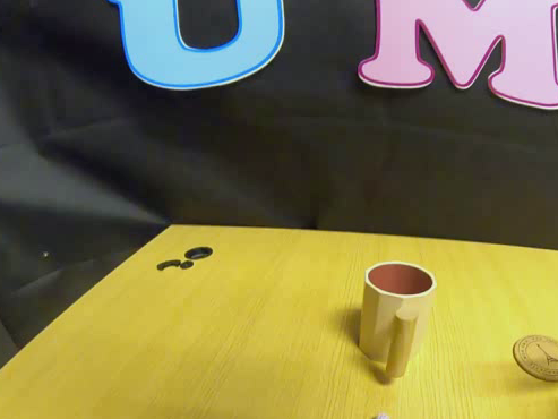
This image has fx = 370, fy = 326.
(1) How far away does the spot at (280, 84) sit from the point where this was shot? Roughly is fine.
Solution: 22 inches
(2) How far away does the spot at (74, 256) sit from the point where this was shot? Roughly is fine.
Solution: 27 inches
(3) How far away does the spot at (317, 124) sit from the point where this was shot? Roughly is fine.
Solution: 23 inches
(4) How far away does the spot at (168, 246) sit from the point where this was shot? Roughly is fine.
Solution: 27 inches
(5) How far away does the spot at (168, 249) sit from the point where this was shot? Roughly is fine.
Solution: 26 inches
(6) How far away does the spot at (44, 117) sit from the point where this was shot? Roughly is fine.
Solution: 24 inches
